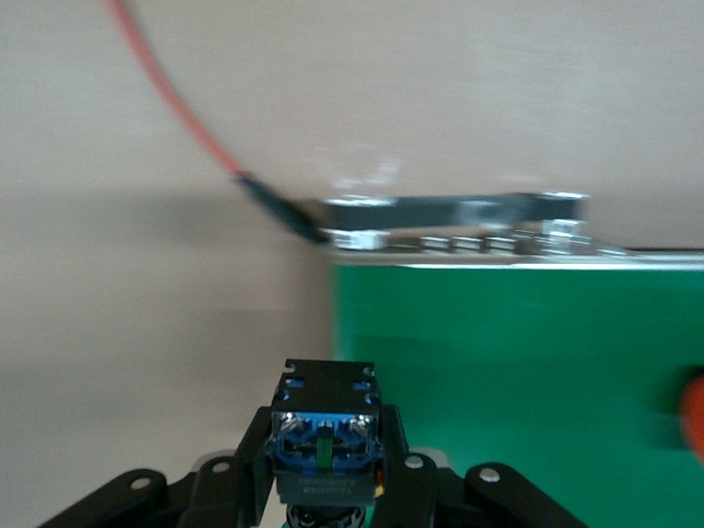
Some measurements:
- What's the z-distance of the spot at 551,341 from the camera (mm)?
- It's roughly 187 mm from the lens.
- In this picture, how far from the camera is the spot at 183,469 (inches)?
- The depth is 11.3 in.
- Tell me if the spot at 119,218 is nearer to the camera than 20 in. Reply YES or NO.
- YES.
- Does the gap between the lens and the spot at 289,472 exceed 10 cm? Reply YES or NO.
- YES.
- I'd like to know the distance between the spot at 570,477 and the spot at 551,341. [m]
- About 0.075 m apart.
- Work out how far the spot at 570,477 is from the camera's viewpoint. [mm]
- About 207 mm from the camera.
